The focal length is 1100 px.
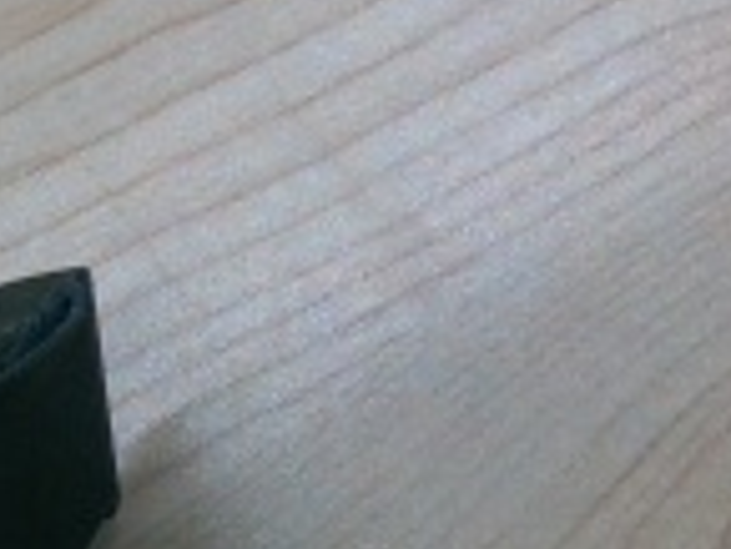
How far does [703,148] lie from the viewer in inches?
5.39

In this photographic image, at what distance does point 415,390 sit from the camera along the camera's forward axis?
12.4 cm

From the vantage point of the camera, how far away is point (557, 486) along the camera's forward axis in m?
0.117

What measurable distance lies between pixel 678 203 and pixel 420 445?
44 mm

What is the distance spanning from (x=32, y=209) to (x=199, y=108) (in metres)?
0.024

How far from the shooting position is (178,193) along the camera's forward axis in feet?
0.453

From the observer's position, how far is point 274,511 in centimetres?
11.8

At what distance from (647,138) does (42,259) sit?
76mm

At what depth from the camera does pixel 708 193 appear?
0.134m

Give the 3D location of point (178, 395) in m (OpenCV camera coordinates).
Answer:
(-0.021, 0.014, 0.125)

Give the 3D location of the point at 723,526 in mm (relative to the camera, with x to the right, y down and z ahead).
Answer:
(39, 27, 113)

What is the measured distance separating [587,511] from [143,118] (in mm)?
74

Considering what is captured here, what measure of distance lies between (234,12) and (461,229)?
0.147 ft

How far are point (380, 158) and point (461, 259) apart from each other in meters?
0.017

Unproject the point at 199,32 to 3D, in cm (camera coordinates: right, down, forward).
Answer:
(-2.1, -3.2, 15.0)

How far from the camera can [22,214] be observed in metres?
0.138

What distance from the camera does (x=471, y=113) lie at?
5.57 inches

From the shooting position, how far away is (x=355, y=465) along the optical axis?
120mm
